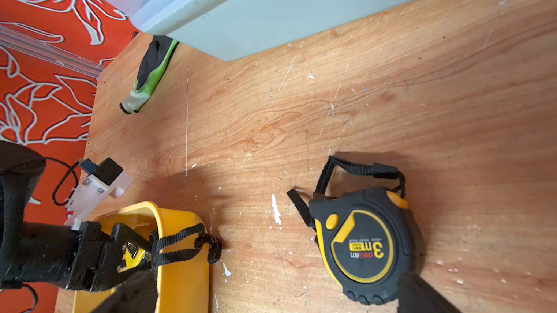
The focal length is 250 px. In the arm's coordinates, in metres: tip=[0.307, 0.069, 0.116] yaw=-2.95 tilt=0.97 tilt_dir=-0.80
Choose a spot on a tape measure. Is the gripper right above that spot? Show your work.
Tape measure: pixel (369, 240)
Where the gripper would land: (354, 267)
Offset right in the image ≈ 0.011 m
Offset up in the image ≈ 0.014 m
Image right, in the arm's axes = (cos(yaw), sin(yaw)) = (cos(-2.95), sin(-2.95)) = (-0.982, -0.190)
Image up, in the arm's axes = (-sin(yaw), cos(yaw)) = (0.190, -0.982)
Move = offset right × image right + offset up × image up = 0.011 × (-0.982, -0.190) + 0.014 × (0.190, -0.982) = (-0.008, -0.016) m
New position = tip + move = (0.307, 0.069) + (-0.008, -0.016) = (0.299, 0.053) m
Distance to move = √((-0.008)² + (-0.016)²) = 0.018 m
Lined up (within 0.02 m)? 0.018 < 0.02, so yes
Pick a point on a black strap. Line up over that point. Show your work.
Black strap: pixel (161, 258)
Where the gripper would land: (354, 267)
Offset right in the image ≈ -0.169 m
Offset up in the image ≈ -0.005 m (as if seen from straight overhead; perspective puts the point's pixel above the landing spot)
Image right, in the arm's axes = (cos(yaw), sin(yaw)) = (cos(-2.95), sin(-2.95)) = (-0.982, -0.190)
Image up, in the arm's axes = (-sin(yaw), cos(yaw)) = (0.190, -0.982)
Move = offset right × image right + offset up × image up = -0.169 × (-0.982, -0.190) + (-0.005) × (0.190, -0.982) = (0.165, 0.037) m
New position = tip + move = (0.307, 0.069) + (0.165, 0.037) = (0.472, 0.106) m
Distance to move = √(0.165² + 0.037²) = 0.169 m
Lined up already (within 0.02 m)? 0.169 ≥ 0.02, so no
